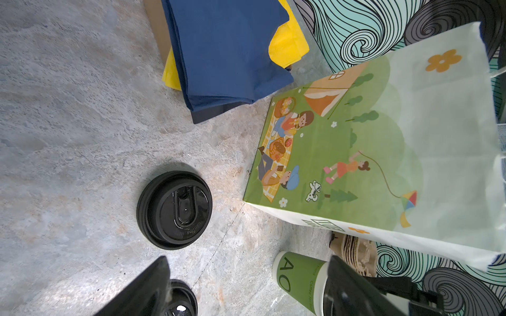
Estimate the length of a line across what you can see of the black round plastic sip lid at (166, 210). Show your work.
Actual size ≈ 8.4 cm
Edge pixels: (137, 210), (211, 210)
Apparent size = 211 - 137 = 74 px
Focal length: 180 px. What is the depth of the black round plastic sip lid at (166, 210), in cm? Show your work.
Distance from the camera = focal length × actual size / apparent size = 180 × 8.4 / 74 = 20.4 cm
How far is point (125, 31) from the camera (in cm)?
20.2
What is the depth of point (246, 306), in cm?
30.9
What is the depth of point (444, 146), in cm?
15.8
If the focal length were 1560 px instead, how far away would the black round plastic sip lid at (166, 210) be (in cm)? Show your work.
Distance from the camera = focal length × actual size / apparent size = 1560 × 8.4 / 74 = 177.1 cm
